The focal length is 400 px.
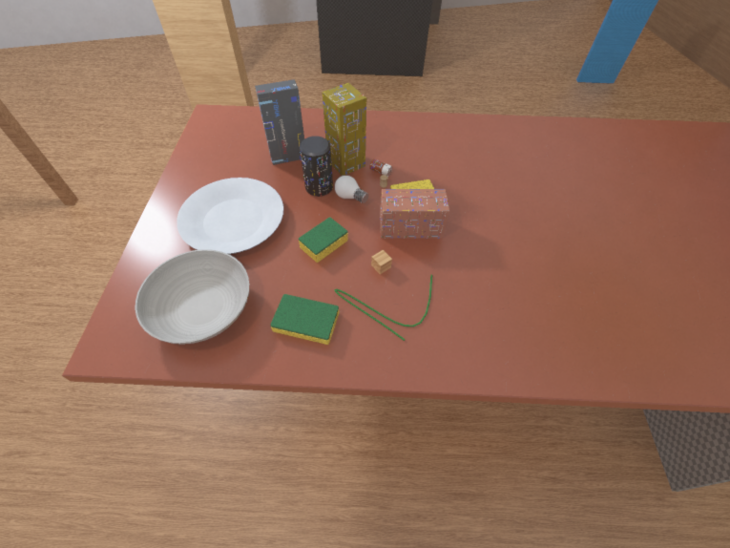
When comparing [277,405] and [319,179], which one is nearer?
[319,179]

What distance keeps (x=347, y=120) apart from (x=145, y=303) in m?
0.544

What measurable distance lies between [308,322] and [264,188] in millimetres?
370

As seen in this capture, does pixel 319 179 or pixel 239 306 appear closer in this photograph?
pixel 239 306

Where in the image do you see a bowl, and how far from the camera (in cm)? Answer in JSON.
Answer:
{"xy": [192, 296], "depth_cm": 76.0}

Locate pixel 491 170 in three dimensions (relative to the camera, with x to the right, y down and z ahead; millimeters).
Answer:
(313, -256, 991)

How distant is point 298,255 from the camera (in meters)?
0.827

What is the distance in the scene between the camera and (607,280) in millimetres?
803

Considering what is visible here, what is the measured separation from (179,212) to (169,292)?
0.201 meters

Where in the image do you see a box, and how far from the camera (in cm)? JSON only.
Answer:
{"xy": [345, 127], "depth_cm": 86.8}

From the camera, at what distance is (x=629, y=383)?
679 mm

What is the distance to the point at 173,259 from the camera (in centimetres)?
75.4

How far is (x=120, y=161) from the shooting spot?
2188 mm

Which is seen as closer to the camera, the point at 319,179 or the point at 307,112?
the point at 319,179

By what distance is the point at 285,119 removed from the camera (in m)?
0.905

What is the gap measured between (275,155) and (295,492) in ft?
3.396

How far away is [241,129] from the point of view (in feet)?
3.521

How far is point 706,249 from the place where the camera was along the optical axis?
2.799 feet

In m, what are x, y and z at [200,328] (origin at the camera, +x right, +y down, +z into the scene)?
(-0.299, 0.100, 0.719)

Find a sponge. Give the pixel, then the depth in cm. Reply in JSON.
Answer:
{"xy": [305, 319], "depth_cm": 71.2}
